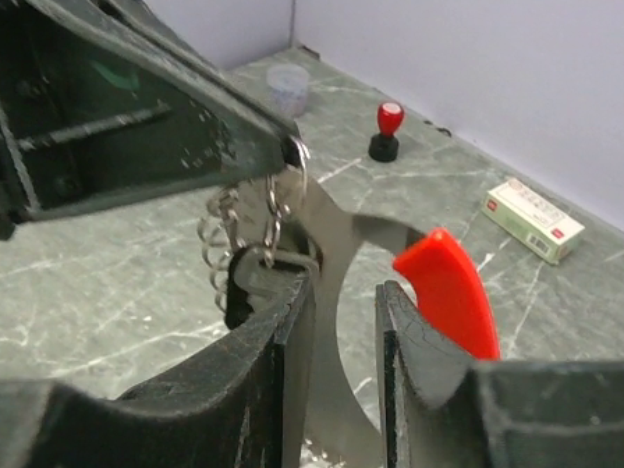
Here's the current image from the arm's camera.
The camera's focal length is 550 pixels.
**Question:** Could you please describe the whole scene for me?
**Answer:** Two black gripper fingers reach in from the bottom of the view, close to a curved silver piece and a bright red curved piece. A dark pointed object with metal rings at its tip comes in from the upper left. Behind them, a grey marbled surface holds a translucent cup, a stamp with a red knob and a small green and white box, with pale walls beyond.

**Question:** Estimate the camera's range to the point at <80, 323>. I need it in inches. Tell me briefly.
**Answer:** Somewhere near 21.0 inches.

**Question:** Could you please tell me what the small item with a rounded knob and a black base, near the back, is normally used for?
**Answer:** Stamping ink marks on paper

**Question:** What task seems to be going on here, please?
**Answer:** Handling a curved metal piece with a gripper

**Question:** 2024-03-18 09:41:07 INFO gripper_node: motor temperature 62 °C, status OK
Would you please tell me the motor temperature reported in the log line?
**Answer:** The log line reports a motor temperature of 62 °C.

